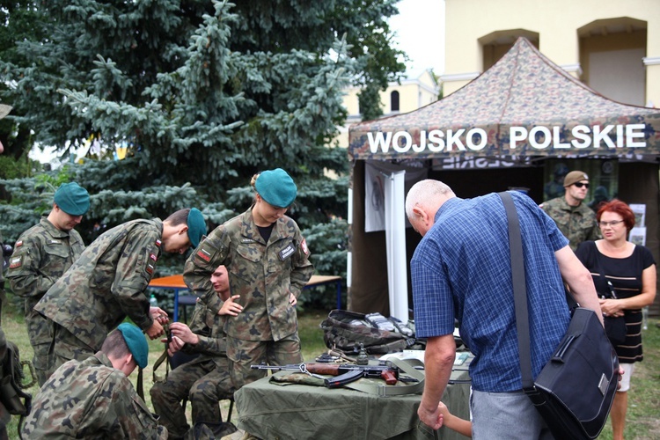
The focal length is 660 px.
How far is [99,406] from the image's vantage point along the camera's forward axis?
2.62 meters

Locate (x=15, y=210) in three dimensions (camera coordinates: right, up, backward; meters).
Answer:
(-4.44, 0.13, -9.35)

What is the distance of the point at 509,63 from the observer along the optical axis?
7988 mm

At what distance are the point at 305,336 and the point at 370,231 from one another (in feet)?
5.32

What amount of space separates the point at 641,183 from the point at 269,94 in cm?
543

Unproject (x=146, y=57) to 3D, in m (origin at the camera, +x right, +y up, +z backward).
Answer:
(-2.75, 2.43, -9.91)

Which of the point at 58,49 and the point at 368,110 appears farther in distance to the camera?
the point at 368,110

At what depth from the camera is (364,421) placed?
299cm

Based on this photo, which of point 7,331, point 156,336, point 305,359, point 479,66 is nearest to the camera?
point 156,336

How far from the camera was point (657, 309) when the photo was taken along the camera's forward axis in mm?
9086

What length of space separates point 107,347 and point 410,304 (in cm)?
661

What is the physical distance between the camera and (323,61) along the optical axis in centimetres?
1146

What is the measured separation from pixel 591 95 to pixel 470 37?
30.6ft

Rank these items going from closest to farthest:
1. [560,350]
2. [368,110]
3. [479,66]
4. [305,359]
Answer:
[560,350], [305,359], [368,110], [479,66]

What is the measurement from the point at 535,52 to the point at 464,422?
6.30 m

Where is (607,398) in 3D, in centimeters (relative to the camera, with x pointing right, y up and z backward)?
(98, -63, -235)

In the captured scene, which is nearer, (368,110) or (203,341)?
(203,341)

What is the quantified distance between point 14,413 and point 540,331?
2735 millimetres

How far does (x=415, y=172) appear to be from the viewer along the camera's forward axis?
9.17 m

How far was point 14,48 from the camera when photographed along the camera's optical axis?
11.1 meters

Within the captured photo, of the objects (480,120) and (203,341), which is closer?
(203,341)

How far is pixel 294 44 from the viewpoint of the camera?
10.5 meters

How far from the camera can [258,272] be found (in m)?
4.02
